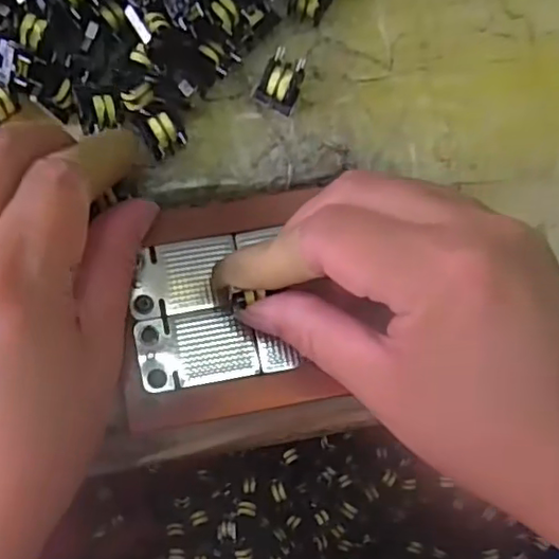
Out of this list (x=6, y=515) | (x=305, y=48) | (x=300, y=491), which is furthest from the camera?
(x=300, y=491)

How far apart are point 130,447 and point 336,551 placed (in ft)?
0.61

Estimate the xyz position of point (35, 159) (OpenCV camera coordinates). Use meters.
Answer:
(-0.069, -0.032, 0.183)

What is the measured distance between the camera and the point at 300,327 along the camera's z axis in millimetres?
202

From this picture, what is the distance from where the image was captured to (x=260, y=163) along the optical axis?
9.31 inches

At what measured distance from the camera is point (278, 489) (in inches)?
13.91

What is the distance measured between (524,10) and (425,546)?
0.916ft

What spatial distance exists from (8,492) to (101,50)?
148 mm

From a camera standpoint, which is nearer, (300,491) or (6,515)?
(6,515)

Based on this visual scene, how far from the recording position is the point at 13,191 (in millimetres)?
175

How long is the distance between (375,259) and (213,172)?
0.08 meters

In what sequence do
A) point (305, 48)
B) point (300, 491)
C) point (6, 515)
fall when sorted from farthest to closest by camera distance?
point (300, 491), point (305, 48), point (6, 515)

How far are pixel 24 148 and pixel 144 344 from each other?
0.234ft

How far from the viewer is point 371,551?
36.2 centimetres

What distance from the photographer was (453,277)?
6.44 inches

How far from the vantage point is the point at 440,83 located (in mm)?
253

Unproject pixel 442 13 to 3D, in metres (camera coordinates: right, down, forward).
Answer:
(0.059, -0.096, 0.262)

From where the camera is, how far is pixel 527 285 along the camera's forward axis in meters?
0.17

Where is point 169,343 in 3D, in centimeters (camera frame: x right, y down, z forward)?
(-3.8, 2.3, 21.8)

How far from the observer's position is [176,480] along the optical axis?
357 mm

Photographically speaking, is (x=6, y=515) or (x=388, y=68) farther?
(x=388, y=68)

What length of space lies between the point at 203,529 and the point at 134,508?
4.2 centimetres
